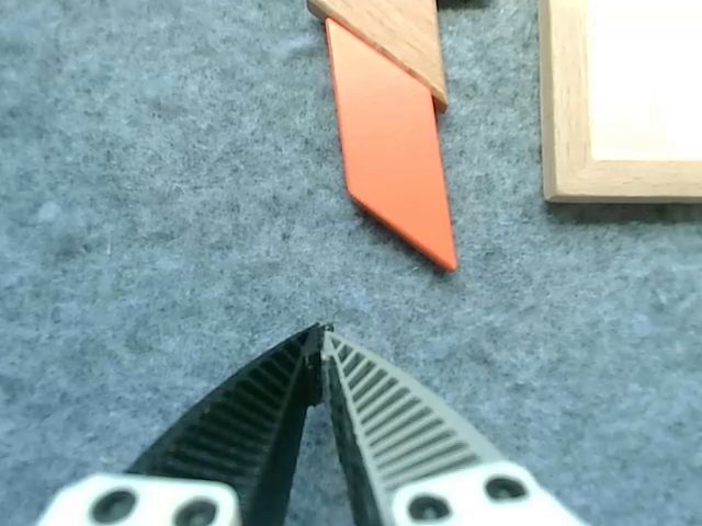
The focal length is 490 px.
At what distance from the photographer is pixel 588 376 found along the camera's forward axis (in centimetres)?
13.3

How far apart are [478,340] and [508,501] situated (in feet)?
0.206

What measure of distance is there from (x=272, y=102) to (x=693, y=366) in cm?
13.5

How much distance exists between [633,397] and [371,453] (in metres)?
0.085

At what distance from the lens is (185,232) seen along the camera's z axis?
5.37 inches

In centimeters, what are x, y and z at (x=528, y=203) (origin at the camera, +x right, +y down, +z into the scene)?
(4.9, -1.7, 13.6)

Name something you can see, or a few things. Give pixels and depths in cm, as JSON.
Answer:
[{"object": "orange parallelogram", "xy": [394, 143], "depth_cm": 12.8}]

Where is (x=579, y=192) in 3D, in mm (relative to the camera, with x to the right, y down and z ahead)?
(59, -18, 129)

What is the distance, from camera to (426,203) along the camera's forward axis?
127mm

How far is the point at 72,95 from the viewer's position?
0.139m

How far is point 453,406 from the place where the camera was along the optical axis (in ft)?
0.435

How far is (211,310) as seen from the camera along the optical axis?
0.135 m

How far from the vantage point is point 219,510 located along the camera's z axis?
2.72 inches

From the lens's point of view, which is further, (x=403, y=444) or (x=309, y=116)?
(x=309, y=116)

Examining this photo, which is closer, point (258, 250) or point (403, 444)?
point (403, 444)

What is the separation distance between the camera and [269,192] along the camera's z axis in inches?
5.40

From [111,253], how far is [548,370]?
0.122 metres
